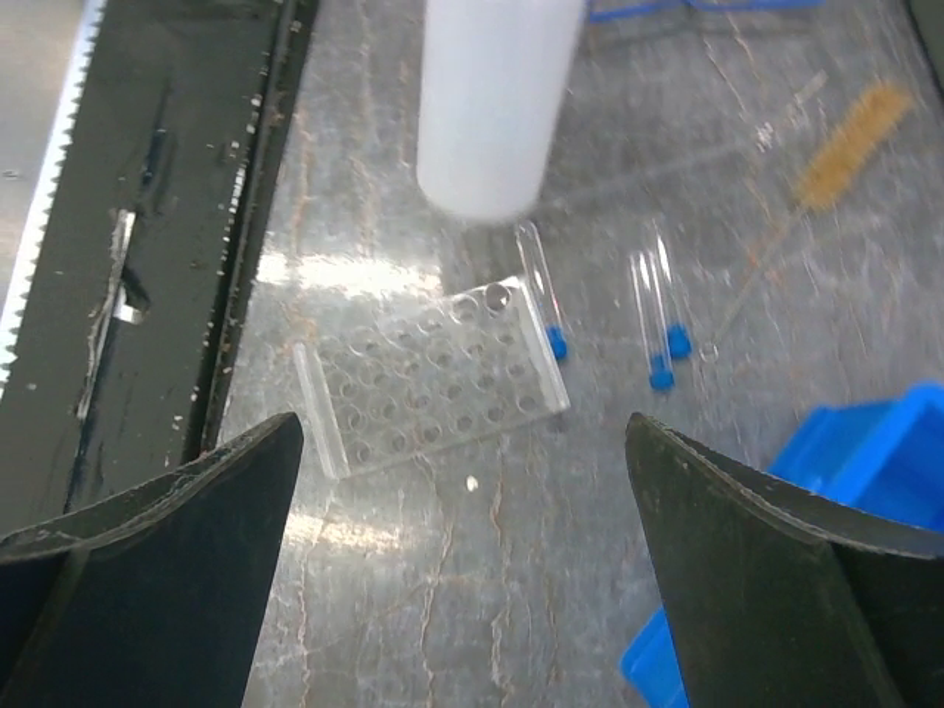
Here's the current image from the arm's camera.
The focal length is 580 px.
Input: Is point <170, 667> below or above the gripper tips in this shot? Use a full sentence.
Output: Point <170, 667> appears below the gripper tips in the shot.
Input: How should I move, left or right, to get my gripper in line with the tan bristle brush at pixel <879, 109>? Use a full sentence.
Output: From the hand's current position, the tan bristle brush at pixel <879, 109> is to the right.
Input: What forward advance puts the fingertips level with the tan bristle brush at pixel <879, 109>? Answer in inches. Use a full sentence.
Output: The gripper's remaining advance to be level with the tan bristle brush at pixel <879, 109> is 9.9 inches.
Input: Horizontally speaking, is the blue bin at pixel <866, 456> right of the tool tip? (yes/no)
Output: yes
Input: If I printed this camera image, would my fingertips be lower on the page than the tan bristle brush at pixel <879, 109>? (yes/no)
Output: Yes.
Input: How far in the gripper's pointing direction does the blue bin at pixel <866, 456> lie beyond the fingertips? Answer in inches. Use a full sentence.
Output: The axial distance from the jaws to the blue bin at pixel <866, 456> is 1.7 inches.
